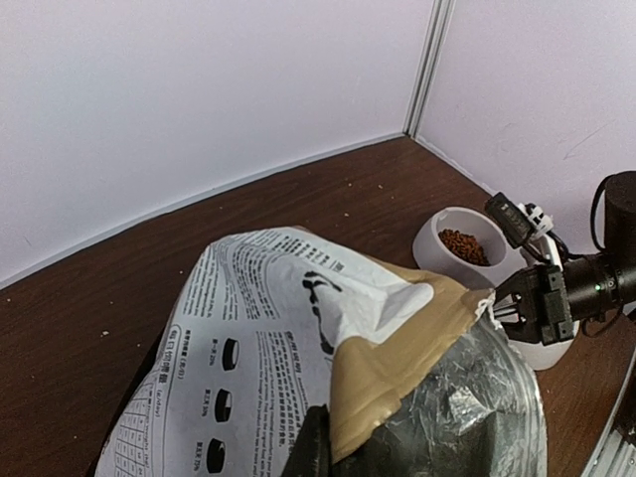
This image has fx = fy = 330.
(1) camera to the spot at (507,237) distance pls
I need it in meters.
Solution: About 0.282 m.
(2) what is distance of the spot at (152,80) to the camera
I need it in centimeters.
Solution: About 39.3 cm.
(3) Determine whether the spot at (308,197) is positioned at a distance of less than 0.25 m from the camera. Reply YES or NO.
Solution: NO.
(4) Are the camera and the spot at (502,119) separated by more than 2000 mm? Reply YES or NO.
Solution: NO.
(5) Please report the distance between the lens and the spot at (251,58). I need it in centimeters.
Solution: About 46.7 cm.
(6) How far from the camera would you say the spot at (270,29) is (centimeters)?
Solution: About 44.9 cm.
